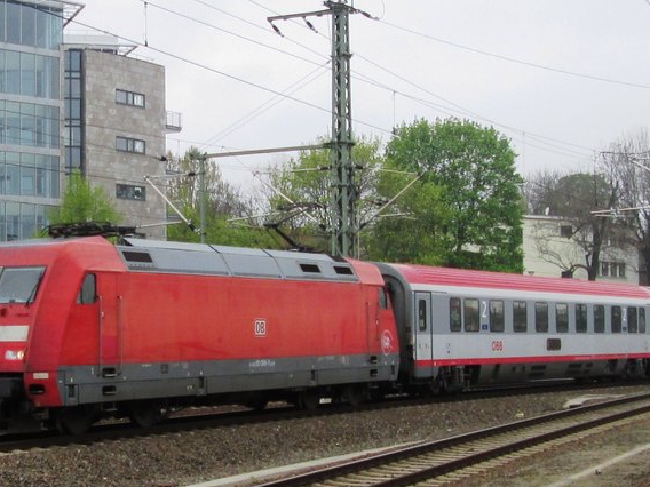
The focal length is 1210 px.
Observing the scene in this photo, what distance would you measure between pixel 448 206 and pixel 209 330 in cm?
4624

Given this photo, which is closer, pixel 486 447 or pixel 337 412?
pixel 486 447

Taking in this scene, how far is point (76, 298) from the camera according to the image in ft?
59.3

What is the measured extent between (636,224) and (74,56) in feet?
118

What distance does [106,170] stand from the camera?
72123 mm

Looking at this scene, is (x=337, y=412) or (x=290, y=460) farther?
(x=337, y=412)

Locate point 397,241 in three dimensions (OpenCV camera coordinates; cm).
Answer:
(365, -9, 6202)

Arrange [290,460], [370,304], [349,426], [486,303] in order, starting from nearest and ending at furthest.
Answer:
[290,460], [349,426], [370,304], [486,303]

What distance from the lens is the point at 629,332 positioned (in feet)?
129

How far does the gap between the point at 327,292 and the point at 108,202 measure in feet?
133

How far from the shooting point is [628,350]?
39339 mm

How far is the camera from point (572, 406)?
2931 centimetres

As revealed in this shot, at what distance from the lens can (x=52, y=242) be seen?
18698 millimetres

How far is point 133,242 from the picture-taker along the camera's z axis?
65.5 feet

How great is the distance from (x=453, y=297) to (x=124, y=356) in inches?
506

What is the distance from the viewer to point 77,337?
1806cm

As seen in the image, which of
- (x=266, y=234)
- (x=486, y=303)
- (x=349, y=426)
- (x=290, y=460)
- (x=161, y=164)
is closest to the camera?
(x=290, y=460)

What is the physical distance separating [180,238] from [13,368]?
4893cm

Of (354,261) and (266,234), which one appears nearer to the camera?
(354,261)

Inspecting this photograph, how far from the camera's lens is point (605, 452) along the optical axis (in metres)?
19.7

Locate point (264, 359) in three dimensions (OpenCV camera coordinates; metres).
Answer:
(-1.13, 2.17, 22.71)

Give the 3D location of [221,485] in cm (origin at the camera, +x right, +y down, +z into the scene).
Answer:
(-136, 317, 1586)

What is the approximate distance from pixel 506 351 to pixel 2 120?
132ft
